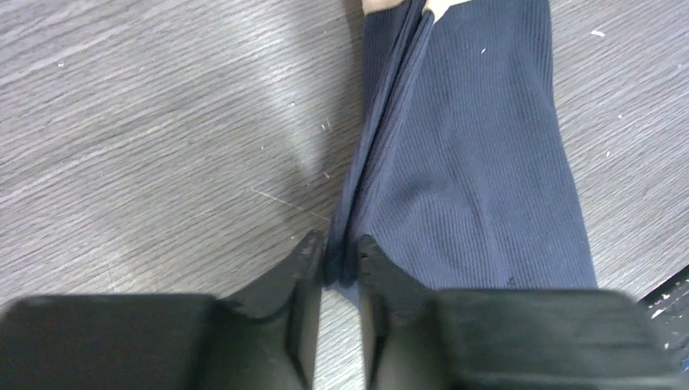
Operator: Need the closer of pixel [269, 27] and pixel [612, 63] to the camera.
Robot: Pixel [269, 27] is closer.
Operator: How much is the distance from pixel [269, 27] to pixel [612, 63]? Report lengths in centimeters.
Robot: I get 19.9 centimeters.
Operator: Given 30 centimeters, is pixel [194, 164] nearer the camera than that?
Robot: Yep
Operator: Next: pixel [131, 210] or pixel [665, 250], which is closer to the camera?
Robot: Pixel [131, 210] sits closer.
